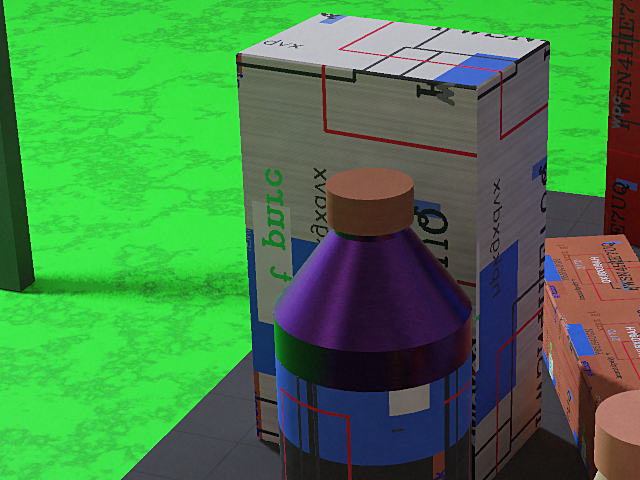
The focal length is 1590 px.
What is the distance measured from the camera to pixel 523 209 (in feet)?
2.05

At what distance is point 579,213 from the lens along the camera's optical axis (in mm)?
903

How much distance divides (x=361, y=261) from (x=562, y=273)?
0.23 m

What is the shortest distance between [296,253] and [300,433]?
105mm

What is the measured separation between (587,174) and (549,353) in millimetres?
1986

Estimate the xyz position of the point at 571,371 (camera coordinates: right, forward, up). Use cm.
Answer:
(10.7, 67.3, -5.6)

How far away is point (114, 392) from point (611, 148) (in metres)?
1.27

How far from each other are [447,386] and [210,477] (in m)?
0.15

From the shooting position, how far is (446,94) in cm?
57.3

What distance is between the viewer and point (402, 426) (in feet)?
1.76

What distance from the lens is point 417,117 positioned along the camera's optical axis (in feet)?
1.91

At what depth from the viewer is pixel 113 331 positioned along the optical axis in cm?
218.5

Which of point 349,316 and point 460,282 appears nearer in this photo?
point 349,316

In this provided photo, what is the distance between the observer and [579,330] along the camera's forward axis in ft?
2.24

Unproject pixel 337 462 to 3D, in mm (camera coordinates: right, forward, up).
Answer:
(6, 545, -76)

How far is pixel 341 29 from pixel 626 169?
262mm

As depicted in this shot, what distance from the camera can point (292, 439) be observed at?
556mm

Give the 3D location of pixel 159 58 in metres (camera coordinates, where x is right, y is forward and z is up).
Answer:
(-0.343, 3.387, 0.388)

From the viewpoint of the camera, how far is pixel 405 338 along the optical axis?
0.53m

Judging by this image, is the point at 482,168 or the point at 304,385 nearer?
the point at 304,385

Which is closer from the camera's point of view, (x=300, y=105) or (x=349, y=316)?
(x=349, y=316)
